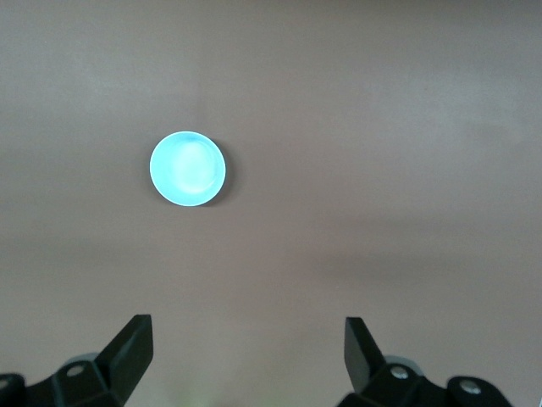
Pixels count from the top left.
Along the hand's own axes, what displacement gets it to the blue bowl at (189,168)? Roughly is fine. 0.13 m left / 0.08 m up / 0.41 m forward
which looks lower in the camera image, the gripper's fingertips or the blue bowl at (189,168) the gripper's fingertips
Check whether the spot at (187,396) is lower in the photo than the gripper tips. yes
